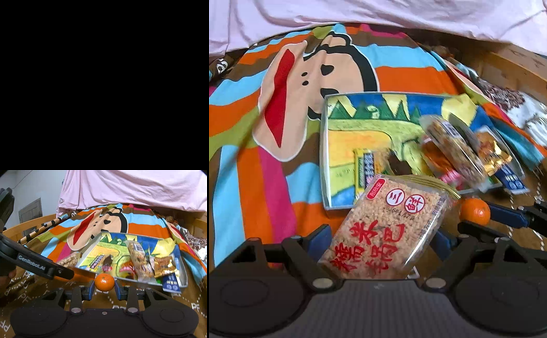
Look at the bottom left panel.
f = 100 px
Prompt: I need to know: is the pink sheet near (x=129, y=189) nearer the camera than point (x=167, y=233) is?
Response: nope

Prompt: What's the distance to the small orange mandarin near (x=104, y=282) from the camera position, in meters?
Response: approx. 0.133 m

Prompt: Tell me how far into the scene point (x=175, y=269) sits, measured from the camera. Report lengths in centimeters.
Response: approx. 19.1 cm

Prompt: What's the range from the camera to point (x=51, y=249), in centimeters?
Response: approx. 35.2 cm

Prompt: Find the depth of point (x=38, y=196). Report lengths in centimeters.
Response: approx. 101.4 cm

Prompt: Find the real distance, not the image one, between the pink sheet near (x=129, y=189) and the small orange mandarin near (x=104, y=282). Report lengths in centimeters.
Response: approx. 66.9 cm

